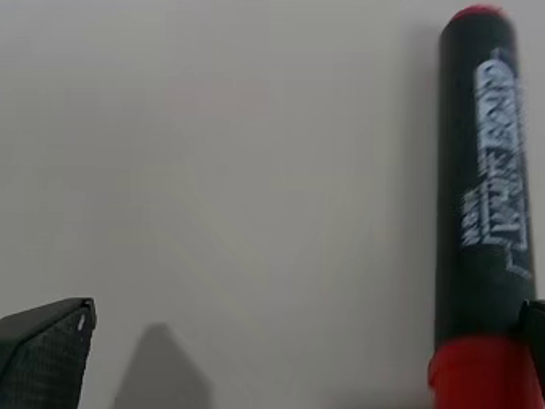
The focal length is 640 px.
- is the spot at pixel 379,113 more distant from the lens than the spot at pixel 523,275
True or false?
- True.
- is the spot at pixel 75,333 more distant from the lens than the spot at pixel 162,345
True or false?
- False.
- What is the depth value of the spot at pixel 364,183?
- I'd estimate 14 cm.
